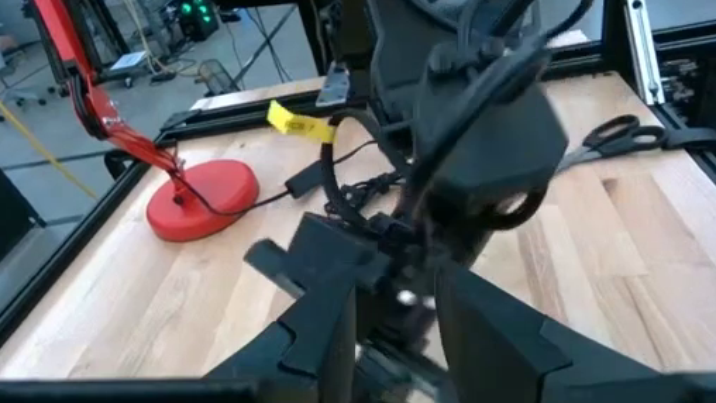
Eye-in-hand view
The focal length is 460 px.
From the lens, the point at (193, 264) is about 50.7 centimetres away.
The camera is separated from the point at (548, 281) by 38.1 centimetres.
The estimated depth of the point at (381, 234) from the camera is 23.9 centimetres.
Of the point at (554, 345) and the point at (563, 200), the one with the larger depth is the point at (563, 200).
distance from the point at (193, 264) to the point at (563, 200) is roughly 39.7 centimetres
The image puts the point at (178, 316) at a depth of 44.7 centimetres.
Seen from the camera, the point at (127, 371) lies at a depth of 40.6 centimetres.
The segment joining the point at (381, 234) and the point at (178, 316) has a length of 29.8 centimetres.
